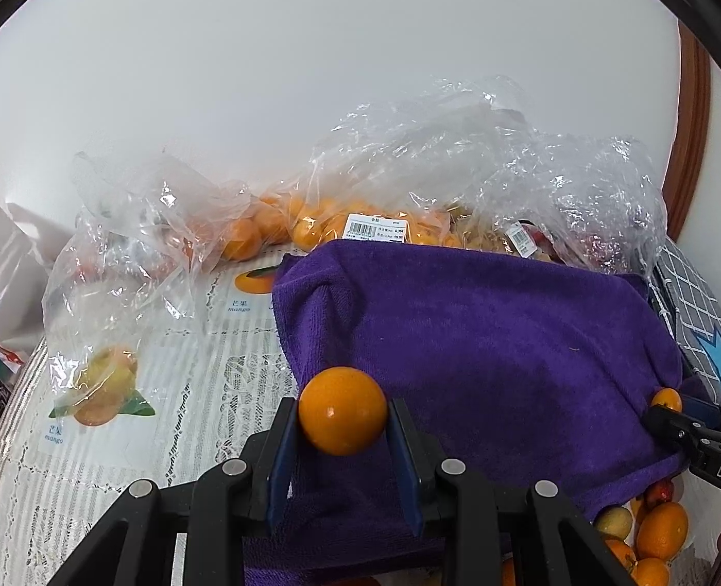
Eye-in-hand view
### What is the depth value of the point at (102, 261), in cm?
about 17.9 cm

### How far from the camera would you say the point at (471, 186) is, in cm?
about 33.0 cm

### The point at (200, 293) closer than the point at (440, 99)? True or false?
true

